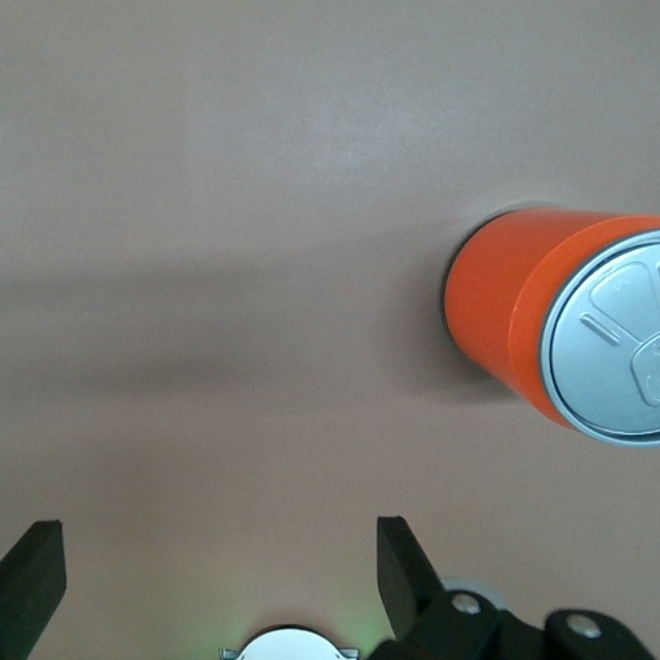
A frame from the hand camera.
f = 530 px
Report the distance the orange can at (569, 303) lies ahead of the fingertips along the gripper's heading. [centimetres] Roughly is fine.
Approx. 22 centimetres.
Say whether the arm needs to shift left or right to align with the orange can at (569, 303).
Right.
